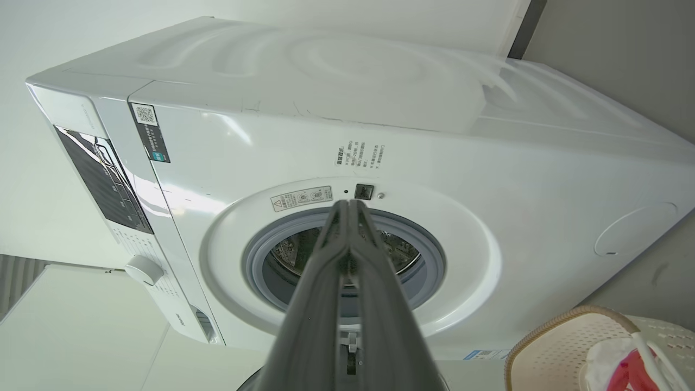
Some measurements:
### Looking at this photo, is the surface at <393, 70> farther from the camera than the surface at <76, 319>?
no

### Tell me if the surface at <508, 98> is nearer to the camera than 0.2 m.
no

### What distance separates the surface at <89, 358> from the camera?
0.997 m

